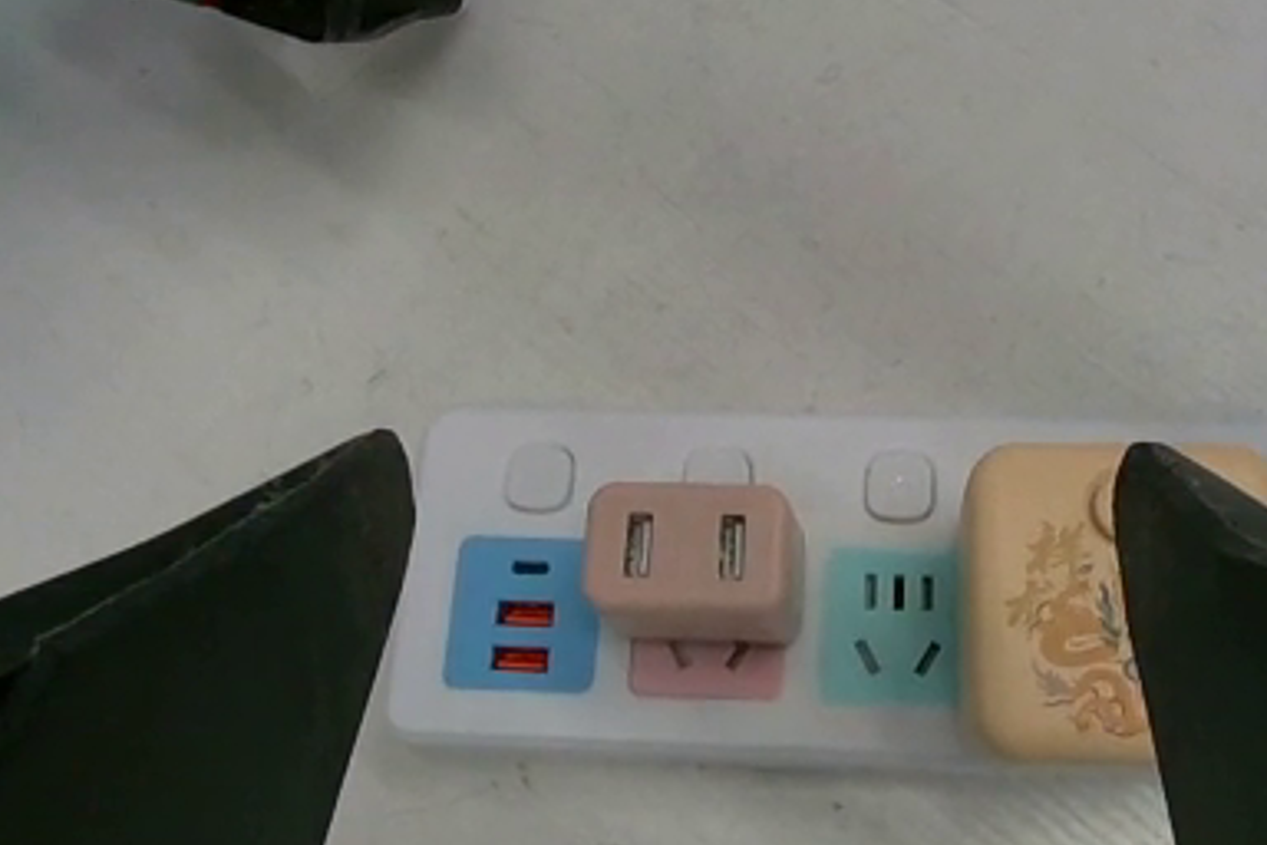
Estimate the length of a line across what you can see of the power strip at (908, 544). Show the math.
True size ≈ 7.7 cm
Endpoints: (905, 766), (911, 420)
Size in the image = √((911 − 905)² + (766 − 420)²) = 346 px
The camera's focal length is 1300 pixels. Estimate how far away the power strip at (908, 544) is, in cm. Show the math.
Depth = focal length × true size / size in the image = 1300 × 7.7 / 346 = 28.9 cm
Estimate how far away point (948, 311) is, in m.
0.342
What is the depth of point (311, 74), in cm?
38.6
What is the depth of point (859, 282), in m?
0.347
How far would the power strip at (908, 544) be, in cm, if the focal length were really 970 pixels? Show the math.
Depth = focal length × true size / size in the image = 970 × 7.7 / 346 = 21.6 cm
